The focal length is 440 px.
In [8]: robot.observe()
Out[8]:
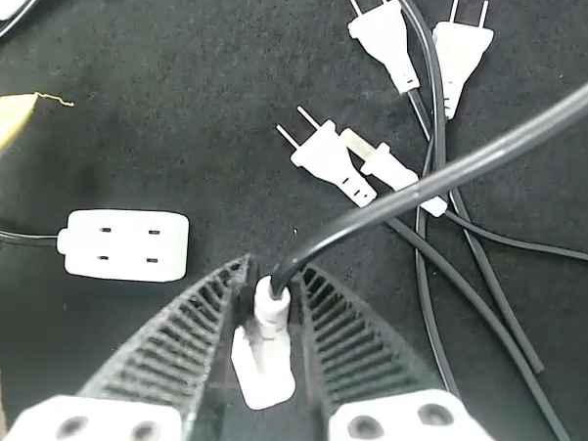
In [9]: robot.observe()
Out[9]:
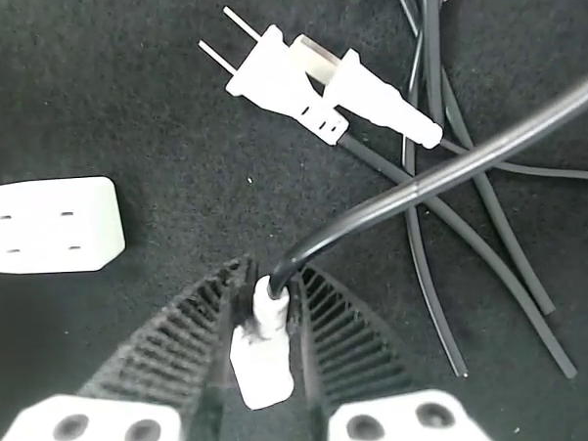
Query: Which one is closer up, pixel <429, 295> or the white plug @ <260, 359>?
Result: white plug @ <260, 359>
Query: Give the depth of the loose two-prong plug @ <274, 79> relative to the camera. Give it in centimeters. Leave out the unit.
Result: 13.5
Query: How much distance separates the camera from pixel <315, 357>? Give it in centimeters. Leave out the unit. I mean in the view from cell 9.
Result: 9.3
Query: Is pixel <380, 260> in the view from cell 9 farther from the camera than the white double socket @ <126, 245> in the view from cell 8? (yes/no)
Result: No.
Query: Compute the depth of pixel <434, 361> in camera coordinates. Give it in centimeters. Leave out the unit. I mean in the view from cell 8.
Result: 18.7
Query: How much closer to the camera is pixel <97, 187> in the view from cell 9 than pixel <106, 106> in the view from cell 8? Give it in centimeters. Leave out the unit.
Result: 6.2
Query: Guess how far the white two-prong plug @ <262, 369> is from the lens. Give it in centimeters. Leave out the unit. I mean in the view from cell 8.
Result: 13.2
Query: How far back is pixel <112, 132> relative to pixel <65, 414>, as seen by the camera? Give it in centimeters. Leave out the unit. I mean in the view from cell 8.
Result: 13.5
